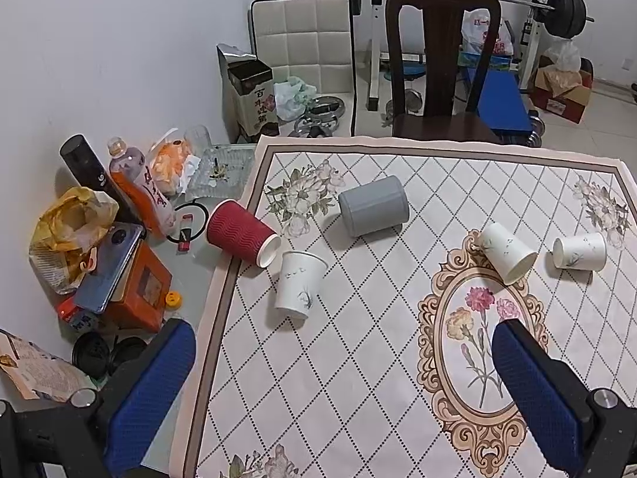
**Panning a tight window horizontally from the white paper cup at (503, 250) toward the grey cup at (379, 205): is that a pan to the right or left?**
Left

**If a robot mixed up left and right and fetched what it thought was the left one of the white paper cup at (503, 250) and the red ribbed cup at (235, 228) in this image, which would it bring, the white paper cup at (503, 250) or the red ribbed cup at (235, 228)?**
The white paper cup

**If a pointer landed on the grey cup at (379, 205) when it was meant for the red ribbed cup at (235, 228), which direction would correct it, left or right?**
Left

**Would the yellow bag at (78, 221) be cut away before the middle if you cropped the photo bit by bit from its right side?**
No

